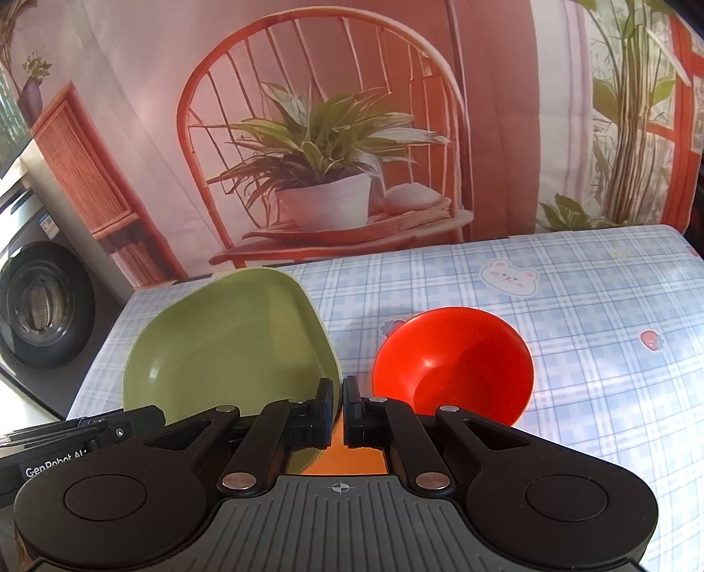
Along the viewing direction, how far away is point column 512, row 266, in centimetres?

33.7 centimetres

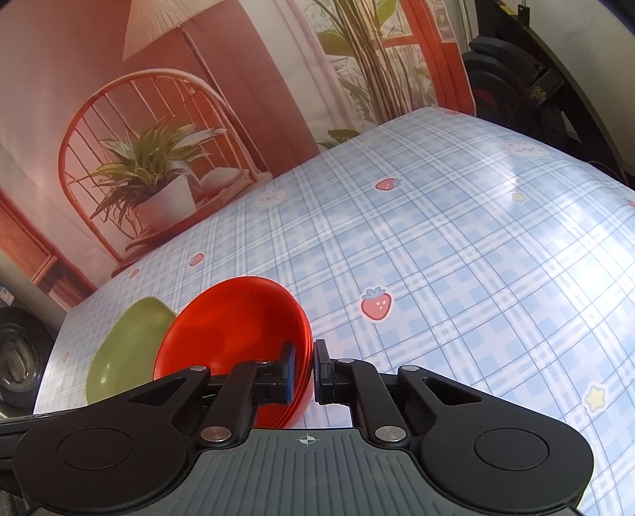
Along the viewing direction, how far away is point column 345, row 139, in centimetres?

56.8 centimetres

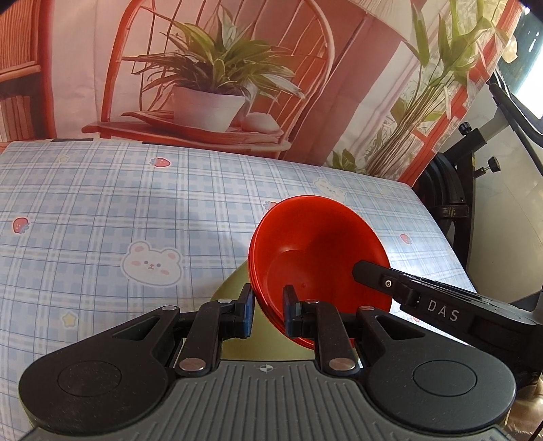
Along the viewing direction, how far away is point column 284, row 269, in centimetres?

19.4 centimetres

